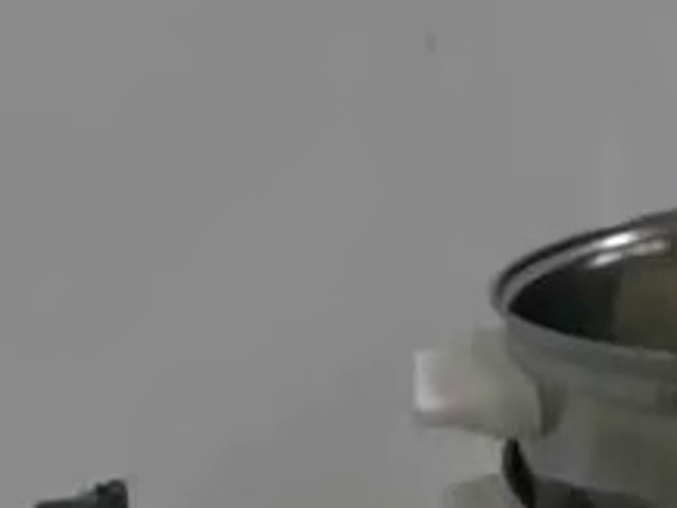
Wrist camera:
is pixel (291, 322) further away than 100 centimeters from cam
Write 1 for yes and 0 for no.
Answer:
0
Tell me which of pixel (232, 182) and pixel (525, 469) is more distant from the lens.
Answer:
pixel (232, 182)
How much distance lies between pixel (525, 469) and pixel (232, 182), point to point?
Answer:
32.0 centimeters
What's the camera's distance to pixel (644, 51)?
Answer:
66.5 centimeters
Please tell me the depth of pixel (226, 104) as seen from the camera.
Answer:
64.8 centimeters
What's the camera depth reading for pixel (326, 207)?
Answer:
66.5 centimeters
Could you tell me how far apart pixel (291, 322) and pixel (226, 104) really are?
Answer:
14.8 centimeters
